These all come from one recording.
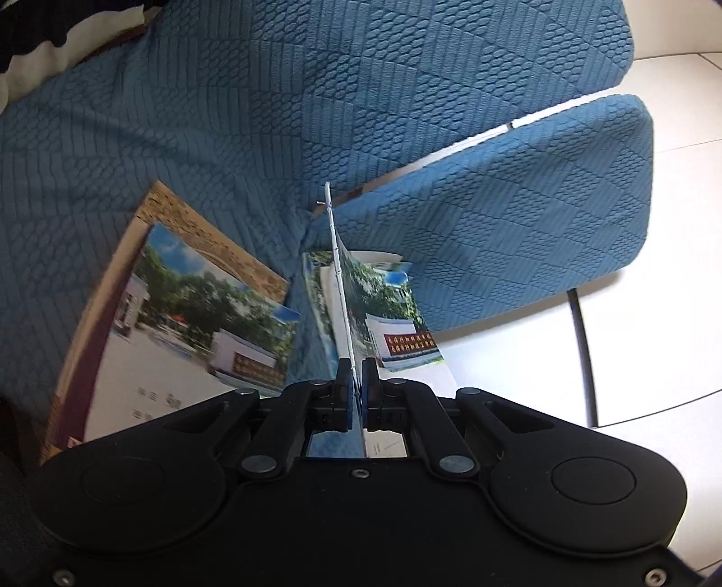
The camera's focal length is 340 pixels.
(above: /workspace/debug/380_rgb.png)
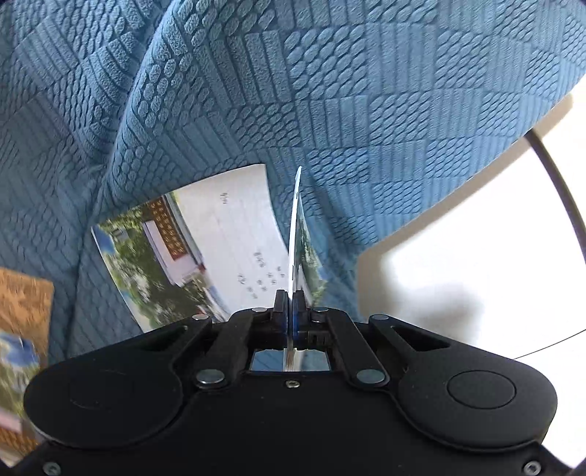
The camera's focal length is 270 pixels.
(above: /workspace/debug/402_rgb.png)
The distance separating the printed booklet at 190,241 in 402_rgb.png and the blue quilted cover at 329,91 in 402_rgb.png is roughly 179 millimetres.
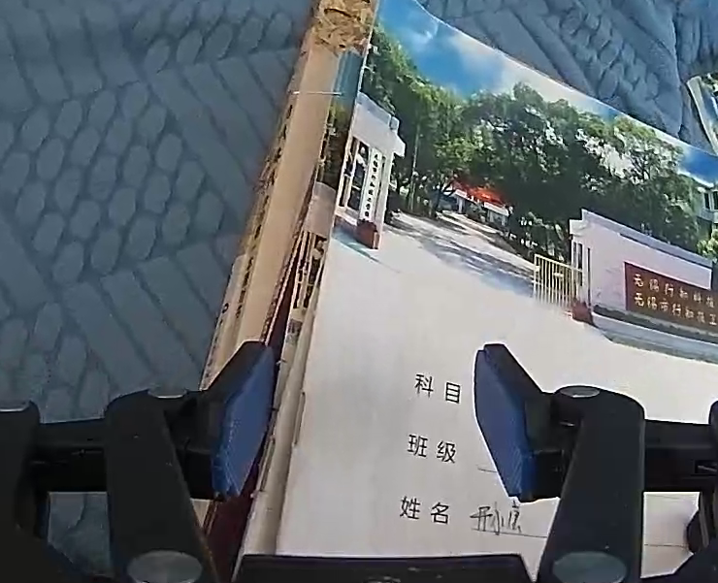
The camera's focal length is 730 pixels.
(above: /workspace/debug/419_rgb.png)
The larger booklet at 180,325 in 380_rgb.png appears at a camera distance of 223 millimetres.
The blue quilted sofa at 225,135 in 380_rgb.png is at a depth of 357 millimetres.
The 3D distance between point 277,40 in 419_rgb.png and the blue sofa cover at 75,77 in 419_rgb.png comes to 77 millimetres.
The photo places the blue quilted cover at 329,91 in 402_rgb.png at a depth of 187 millimetres.
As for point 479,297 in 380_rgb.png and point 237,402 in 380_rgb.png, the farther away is point 479,297 in 380_rgb.png.
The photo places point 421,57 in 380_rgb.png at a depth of 307 millimetres.
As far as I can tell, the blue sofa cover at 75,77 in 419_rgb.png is 215 millimetres from the camera.
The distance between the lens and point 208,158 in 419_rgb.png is 230 millimetres.
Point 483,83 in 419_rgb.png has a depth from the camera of 234 millimetres.
